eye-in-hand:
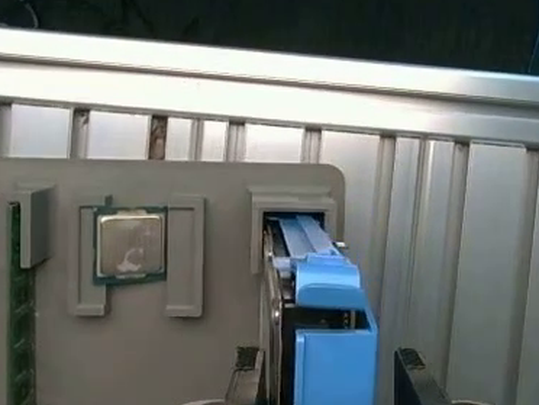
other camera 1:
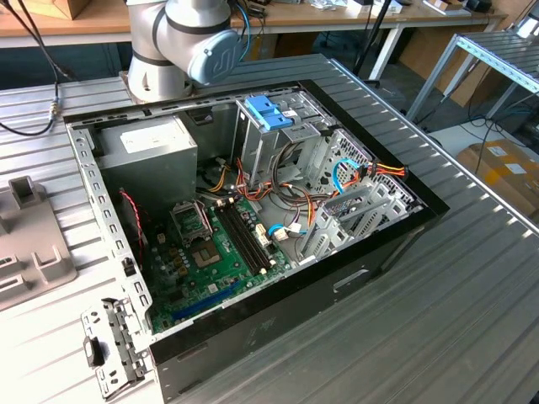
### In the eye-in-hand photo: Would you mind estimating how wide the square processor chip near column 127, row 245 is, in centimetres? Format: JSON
{"estimate_cm": 3.2}

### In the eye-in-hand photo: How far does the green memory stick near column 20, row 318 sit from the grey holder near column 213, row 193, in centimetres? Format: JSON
{"estimate_cm": 10.6}

